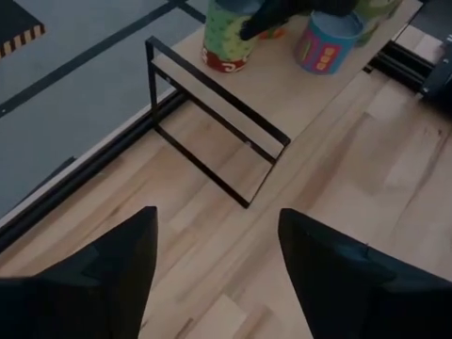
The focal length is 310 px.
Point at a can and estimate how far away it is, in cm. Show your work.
Location: (331, 32)
Opposite edges: (305, 29), (350, 51)
Span in pixels = √((350 − 305)² + (51 − 29)²) = 50 px
Real span ≈ 5.9 cm
Depth = focal length × real span ÷ span in pixels = 310 × 5.9 ÷ 50 = 36.6 cm
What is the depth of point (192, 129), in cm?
51.8
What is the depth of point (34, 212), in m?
0.42
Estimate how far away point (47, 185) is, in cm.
44.0
